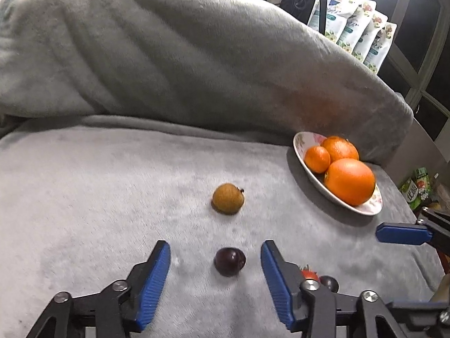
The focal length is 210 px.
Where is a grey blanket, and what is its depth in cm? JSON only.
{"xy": [84, 203], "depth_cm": 15.7}
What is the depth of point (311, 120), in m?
0.299
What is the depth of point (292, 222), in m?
0.212
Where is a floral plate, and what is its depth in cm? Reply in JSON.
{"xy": [308, 172], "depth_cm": 23.9}
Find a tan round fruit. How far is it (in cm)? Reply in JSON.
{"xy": [228, 199], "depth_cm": 18.6}
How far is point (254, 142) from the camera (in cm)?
30.4
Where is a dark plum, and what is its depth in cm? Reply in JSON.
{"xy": [229, 261], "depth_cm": 14.8}
